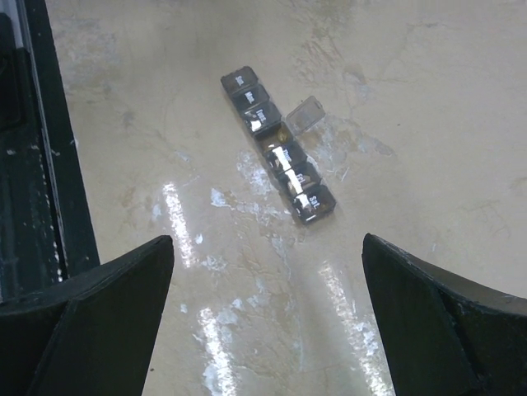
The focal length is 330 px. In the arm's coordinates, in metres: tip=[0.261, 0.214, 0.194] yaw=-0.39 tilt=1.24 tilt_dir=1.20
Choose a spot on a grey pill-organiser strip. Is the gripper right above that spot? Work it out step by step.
Grey pill-organiser strip: pixel (311, 200)
Going straight down, the gripper lands at: (281, 287)
Gap right in the picture: about 0.032 m
Gap up in the picture: about 0.080 m
Picture right, in the arm's axes = (cos(yaw), sin(yaw)) = (cos(-0.39), sin(-0.39)) = (0.925, -0.380)
Picture up, in the arm's axes = (-sin(yaw), cos(yaw)) = (0.380, 0.925)
Move = gap right * picture right + gap up * picture up = 0.032 * (0.925, -0.380) + 0.080 * (0.380, 0.925) = (0.060, 0.062) m
New position = tip + move = (0.261, 0.214) + (0.060, 0.062) = (0.321, 0.276) m
Length of the move = sqrt(0.060^2 + 0.062^2) = 0.086 m
Lined up (within 0.02 m)? 0.086 >= 0.02, so no
